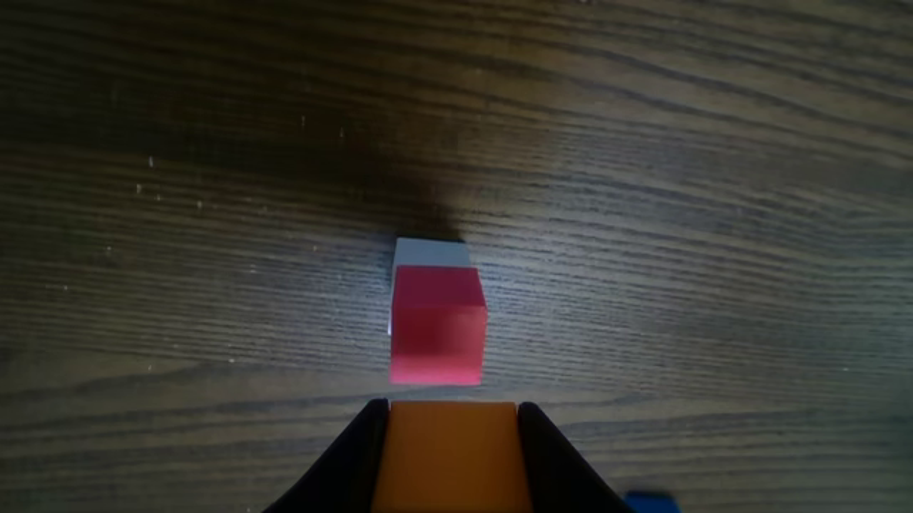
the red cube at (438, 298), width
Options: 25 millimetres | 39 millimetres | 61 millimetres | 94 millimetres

25 millimetres

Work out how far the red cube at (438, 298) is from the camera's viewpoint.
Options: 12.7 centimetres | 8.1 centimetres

12.7 centimetres

